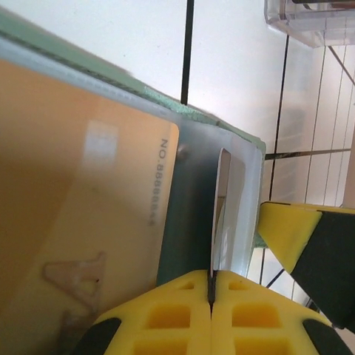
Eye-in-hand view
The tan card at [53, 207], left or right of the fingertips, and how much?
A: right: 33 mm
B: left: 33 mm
B
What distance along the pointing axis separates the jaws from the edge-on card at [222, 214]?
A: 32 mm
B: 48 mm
A
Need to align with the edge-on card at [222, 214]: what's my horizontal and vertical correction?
Right: 5 mm, up: 6 mm
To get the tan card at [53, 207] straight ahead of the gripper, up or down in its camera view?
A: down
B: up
B
